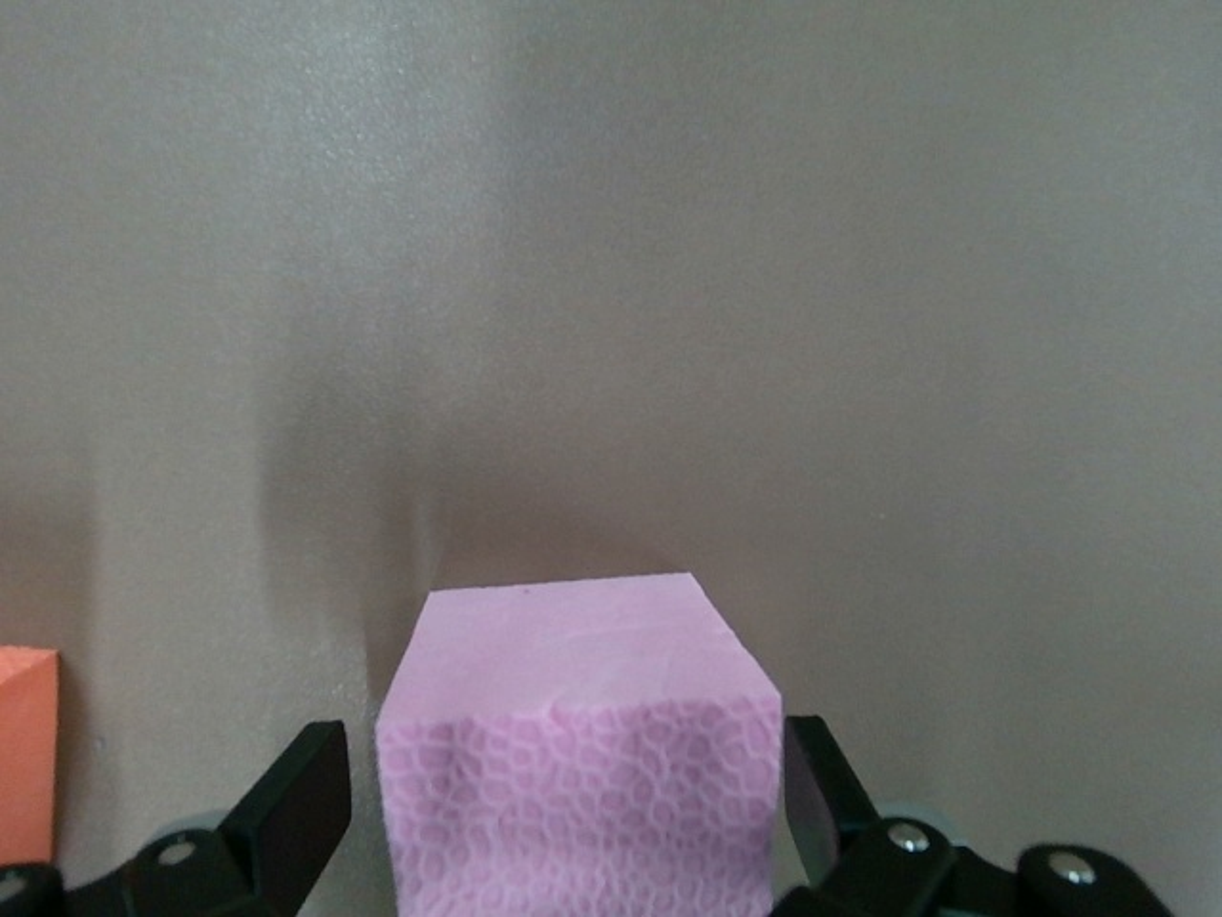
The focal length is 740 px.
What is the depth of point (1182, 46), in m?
0.165
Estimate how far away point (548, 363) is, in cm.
16.2
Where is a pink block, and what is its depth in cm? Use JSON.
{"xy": [579, 734], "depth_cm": 10.8}
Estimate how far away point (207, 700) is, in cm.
16.3
